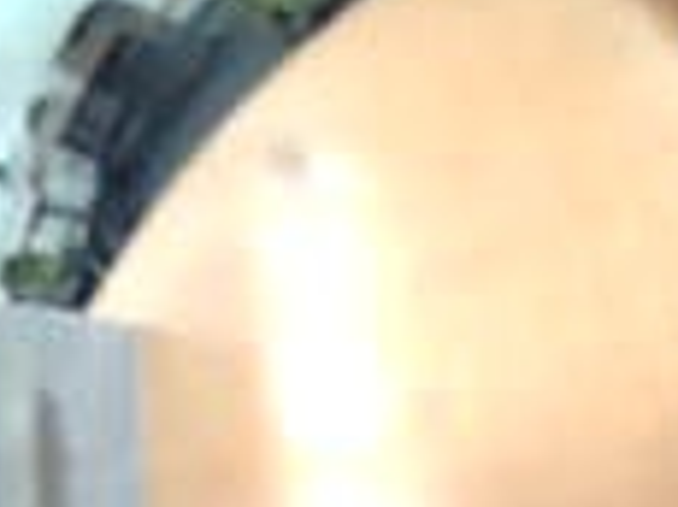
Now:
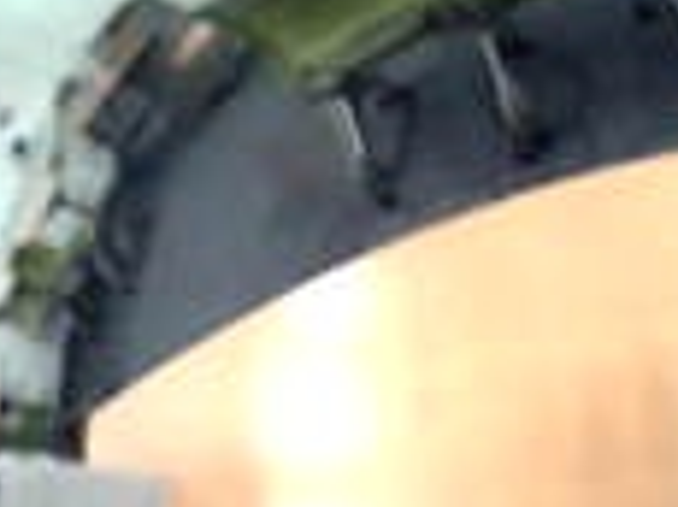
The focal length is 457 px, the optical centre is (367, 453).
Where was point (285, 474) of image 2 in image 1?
[288, 216]
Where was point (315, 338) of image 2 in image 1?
[313, 69]
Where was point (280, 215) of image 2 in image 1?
hidden
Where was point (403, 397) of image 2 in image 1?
[440, 47]
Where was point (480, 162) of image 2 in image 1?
hidden
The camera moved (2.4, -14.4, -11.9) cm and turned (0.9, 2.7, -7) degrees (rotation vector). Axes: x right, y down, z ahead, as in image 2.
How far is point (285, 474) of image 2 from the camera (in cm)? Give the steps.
In image 1: (288, 216)
Lens distortion: too large to triangulate
Depth: about 34.4 cm
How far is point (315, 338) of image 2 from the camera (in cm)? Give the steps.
In image 1: (313, 69)
Lens distortion: too large to triangulate
Depth: about 34.4 cm
